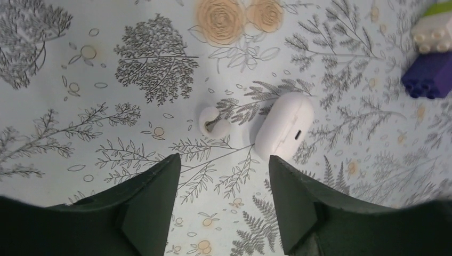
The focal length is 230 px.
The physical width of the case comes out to 3.8 cm.
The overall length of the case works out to 6.4 cm.
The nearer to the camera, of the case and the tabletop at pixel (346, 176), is the case.
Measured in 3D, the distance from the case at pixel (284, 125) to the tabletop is 12.7 cm.
